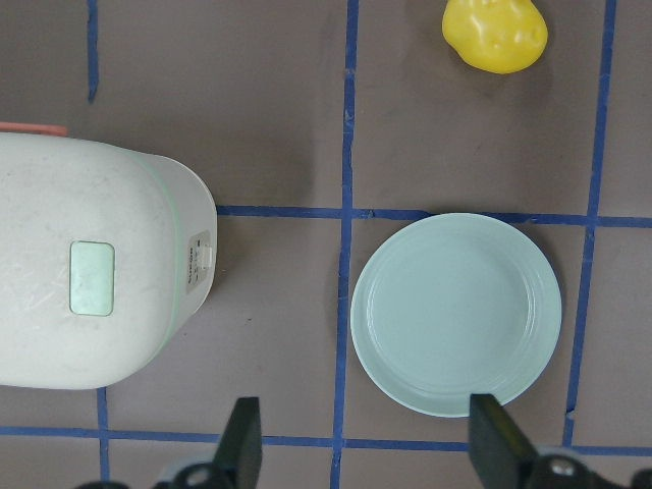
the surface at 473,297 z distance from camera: 45.9 cm.
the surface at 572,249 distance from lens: 46.0 cm.
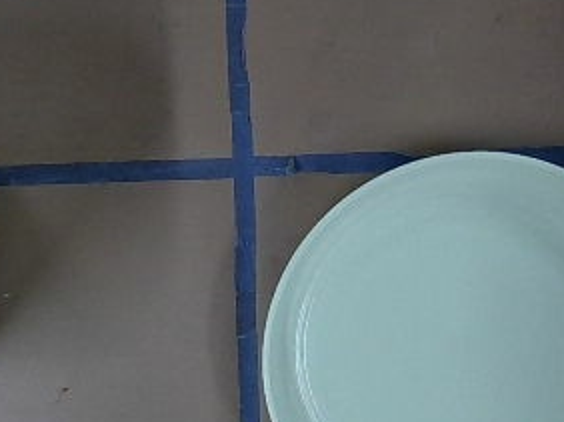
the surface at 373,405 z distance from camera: 45.8 cm.
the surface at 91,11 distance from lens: 44.1 cm.
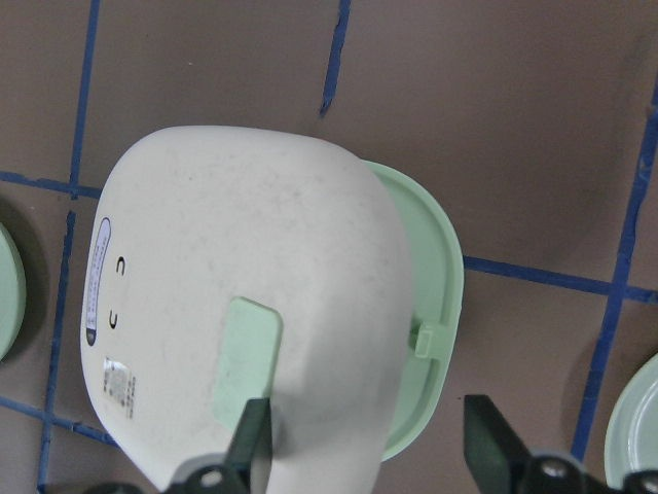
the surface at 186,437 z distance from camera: 18.6 cm.
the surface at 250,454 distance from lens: 12.2 cm.
